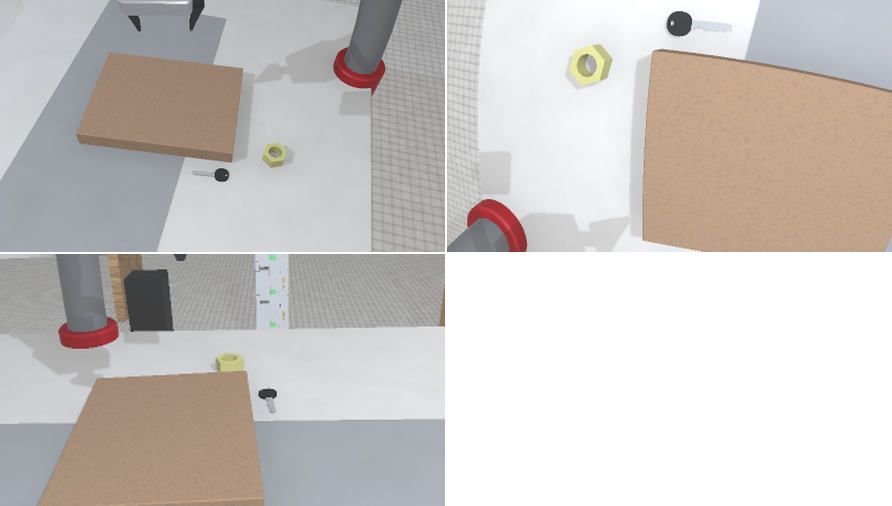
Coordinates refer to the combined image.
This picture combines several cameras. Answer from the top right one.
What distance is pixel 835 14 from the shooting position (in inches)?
10.20

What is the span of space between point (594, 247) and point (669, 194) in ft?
0.452

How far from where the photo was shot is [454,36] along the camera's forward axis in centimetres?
129.1

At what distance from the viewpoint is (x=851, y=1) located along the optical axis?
0.828ft

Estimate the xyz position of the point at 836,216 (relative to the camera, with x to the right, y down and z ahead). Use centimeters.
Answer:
(14.4, 7.8, 27.6)

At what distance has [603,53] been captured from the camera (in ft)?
1.024

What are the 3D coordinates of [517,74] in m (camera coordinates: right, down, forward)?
(-0.162, -0.056, 0.351)

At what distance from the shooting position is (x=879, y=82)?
0.860 ft

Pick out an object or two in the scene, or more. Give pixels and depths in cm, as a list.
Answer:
- nut (581, 64): 32.0 cm
- key (688, 24): 29.2 cm
- box (775, 161): 27.8 cm

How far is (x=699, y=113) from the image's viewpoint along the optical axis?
11.18 inches

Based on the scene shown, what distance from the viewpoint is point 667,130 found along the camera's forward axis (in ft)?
0.967

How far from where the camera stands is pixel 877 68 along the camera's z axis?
0.852 ft

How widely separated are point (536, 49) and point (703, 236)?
245 millimetres
